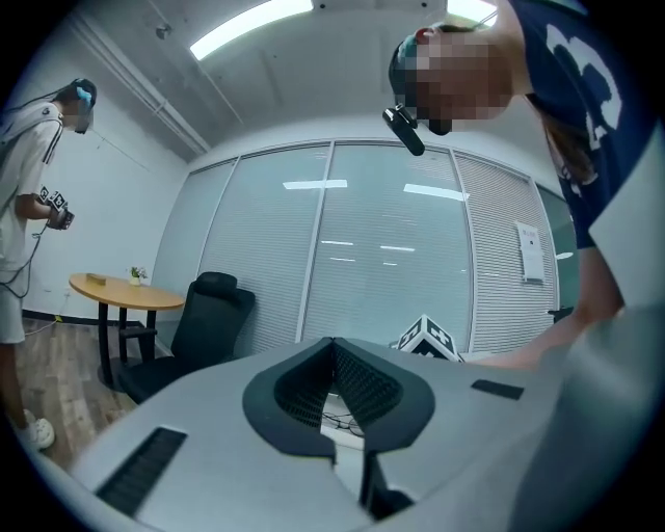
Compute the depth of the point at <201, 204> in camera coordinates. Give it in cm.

141.9 cm or so.

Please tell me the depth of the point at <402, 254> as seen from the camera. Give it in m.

The depth is 0.963 m.

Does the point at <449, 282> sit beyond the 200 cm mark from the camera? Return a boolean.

false

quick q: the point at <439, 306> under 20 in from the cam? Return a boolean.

false

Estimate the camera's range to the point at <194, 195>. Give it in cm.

Somewhere near 149.3 cm.

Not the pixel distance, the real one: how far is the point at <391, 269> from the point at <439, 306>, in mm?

It comes to 385 mm.

